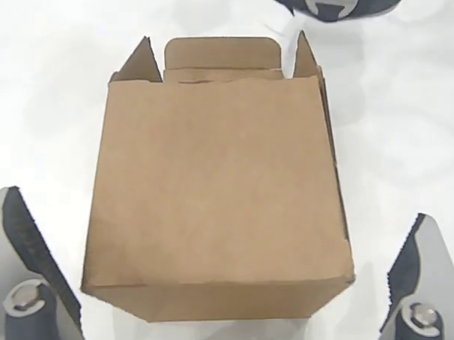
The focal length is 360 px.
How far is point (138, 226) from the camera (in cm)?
10.7
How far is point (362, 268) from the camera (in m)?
0.18
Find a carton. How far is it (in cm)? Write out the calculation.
Position in the image: (221, 178)
Edges: (94, 182), (338, 175)
Span in the image = √((338 − 94)² + (182 − 175)²) = 244 px
Real span ≈ 7.8 cm
Depth = focal length × real span / span in the image = 360 × 7.8 / 244 = 11.5 cm
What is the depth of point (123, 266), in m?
0.10
